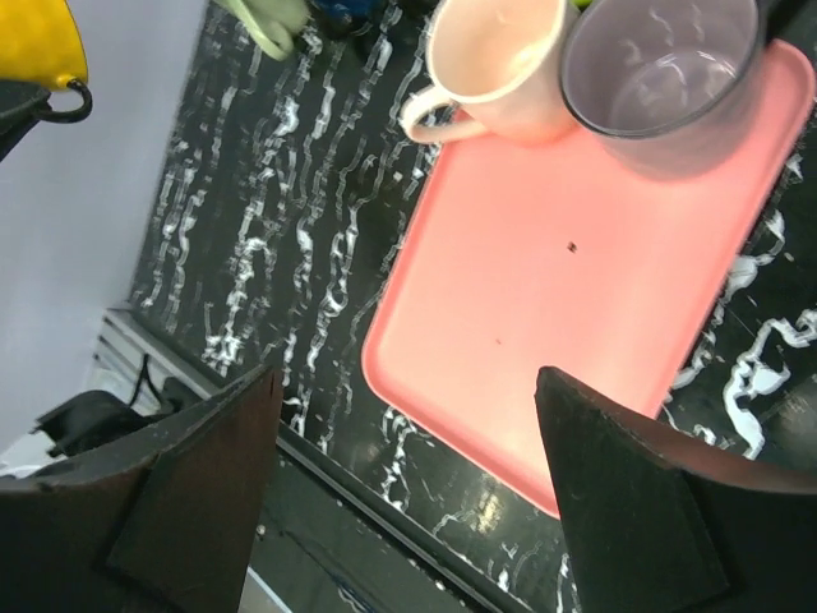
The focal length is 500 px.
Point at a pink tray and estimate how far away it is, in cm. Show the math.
Pixel: (492, 299)
Edges: (436, 162), (711, 300)
Apparent size = sqrt((711 - 436)^2 + (300 - 162)^2) = 308 px
Physical size: about 22.1 cm
Depth = focal length * physical size / apparent size = 500 * 22.1 / 308 = 35.9 cm
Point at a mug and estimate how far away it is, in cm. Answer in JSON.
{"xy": [494, 50], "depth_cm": 33.7}
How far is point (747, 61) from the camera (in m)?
0.214
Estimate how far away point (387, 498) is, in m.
0.412
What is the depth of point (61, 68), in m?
0.386
